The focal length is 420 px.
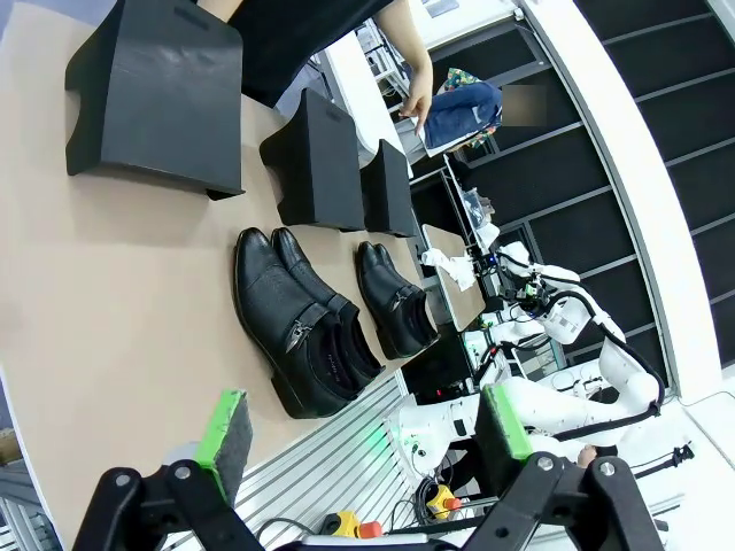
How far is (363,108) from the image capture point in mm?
1547

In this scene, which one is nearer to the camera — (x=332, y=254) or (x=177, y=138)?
(x=177, y=138)

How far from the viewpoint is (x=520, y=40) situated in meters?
4.691

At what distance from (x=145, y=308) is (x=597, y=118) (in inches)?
204.85

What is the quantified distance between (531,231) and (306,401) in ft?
16.264

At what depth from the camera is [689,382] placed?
376.1cm

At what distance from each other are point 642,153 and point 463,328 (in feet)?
12.066

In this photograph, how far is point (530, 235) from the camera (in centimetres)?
492.5

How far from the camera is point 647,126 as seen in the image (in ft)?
12.824

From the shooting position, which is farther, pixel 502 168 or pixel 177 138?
pixel 502 168

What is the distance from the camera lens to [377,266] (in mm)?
907

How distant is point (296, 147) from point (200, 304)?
0.342 m

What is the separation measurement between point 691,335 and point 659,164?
2036mm

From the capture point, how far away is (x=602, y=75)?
4.074 metres

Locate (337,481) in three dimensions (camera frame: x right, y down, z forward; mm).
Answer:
(-62, 414, 796)

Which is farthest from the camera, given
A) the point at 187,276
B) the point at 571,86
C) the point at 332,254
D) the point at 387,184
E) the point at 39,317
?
the point at 571,86

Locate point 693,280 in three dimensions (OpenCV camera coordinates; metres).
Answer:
(3.785, -0.014, 3.792)

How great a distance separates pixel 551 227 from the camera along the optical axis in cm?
479.2

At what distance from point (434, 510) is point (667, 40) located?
571.6cm

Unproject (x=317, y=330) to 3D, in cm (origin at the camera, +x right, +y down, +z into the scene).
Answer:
(-6.2, 6.1, 52.0)

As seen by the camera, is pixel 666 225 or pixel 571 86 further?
pixel 571 86

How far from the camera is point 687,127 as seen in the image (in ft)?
12.031

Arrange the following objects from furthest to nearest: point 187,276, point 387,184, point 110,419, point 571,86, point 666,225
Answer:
point 571,86
point 666,225
point 387,184
point 187,276
point 110,419
